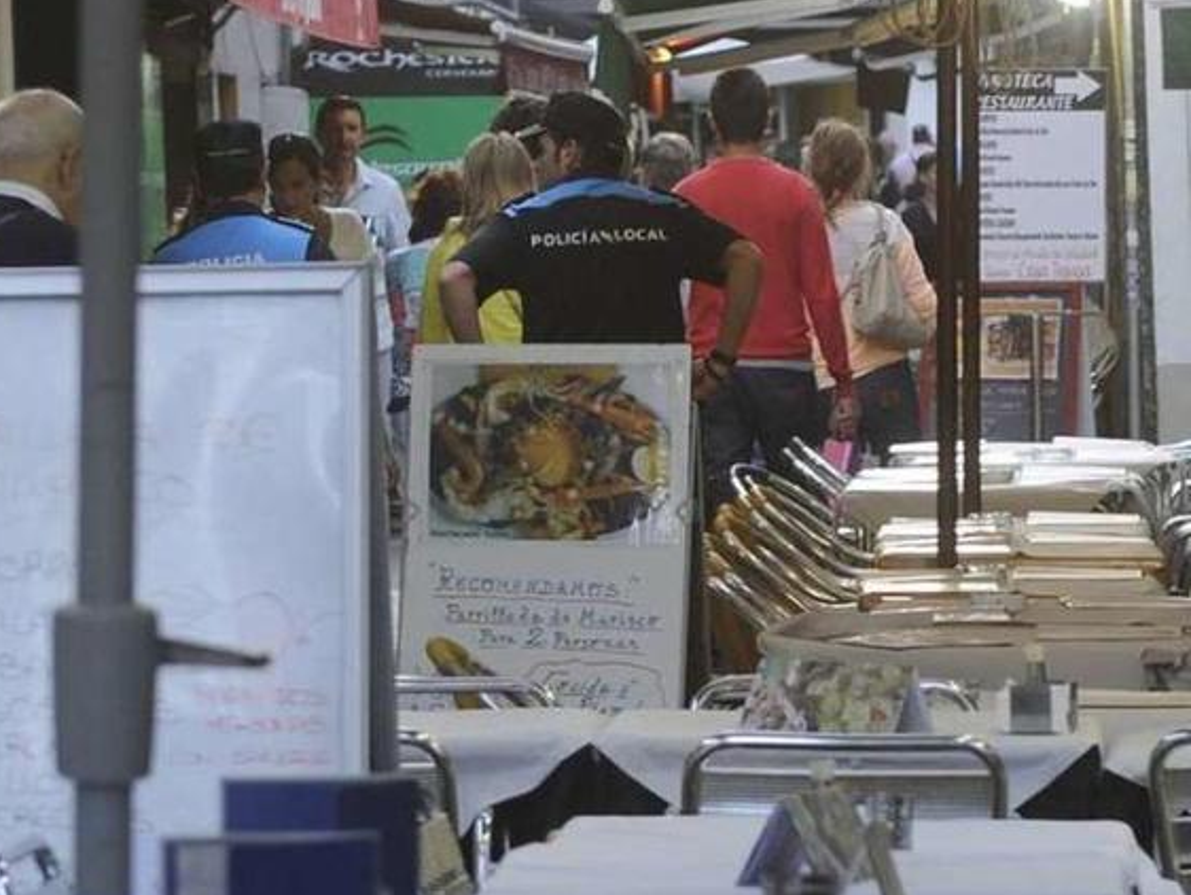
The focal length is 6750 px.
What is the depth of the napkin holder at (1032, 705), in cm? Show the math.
Endpoints: (997, 703), (1078, 703)
True span ≈ 12.9 cm
Span in the image = 1078 - 997 = 81 px
Depth = focal length · true span / span in the image = 6750 · 12.9 / 81 = 1075.0 cm
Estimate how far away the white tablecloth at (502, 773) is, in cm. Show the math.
Endpoints: (399, 720), (605, 720)
True span ≈ 34.1 cm
Span in the image = 605 - 399 = 206 px
Depth = focal length · true span / span in the image = 6750 · 34.1 / 206 = 1117.4 cm
